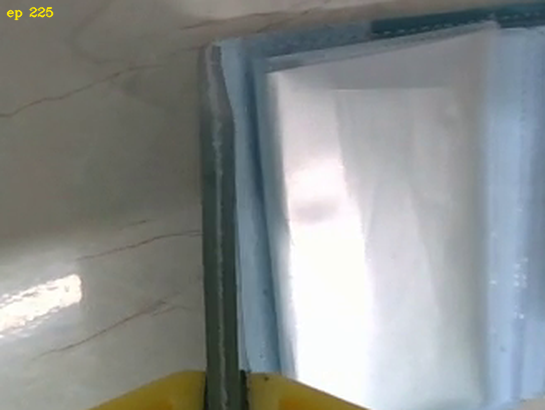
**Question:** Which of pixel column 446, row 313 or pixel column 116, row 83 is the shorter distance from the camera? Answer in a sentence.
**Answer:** Pixel column 116, row 83 is closest.

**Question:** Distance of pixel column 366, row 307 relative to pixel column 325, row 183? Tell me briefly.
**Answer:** approx 3.2 centimeters

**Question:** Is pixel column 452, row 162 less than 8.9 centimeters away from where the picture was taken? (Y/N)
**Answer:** N

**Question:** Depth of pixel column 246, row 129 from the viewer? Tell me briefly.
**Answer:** Around 12.7 centimeters.

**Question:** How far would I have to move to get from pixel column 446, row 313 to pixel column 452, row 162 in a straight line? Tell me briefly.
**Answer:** Roughly 3.6 centimeters.

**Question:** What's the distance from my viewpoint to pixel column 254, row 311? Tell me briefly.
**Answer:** Close to 13.9 centimeters.

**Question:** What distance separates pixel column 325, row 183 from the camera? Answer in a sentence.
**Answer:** It's about 13.2 centimeters away.

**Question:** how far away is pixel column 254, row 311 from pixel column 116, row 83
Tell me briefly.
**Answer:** Straight line: 5.5 centimeters.

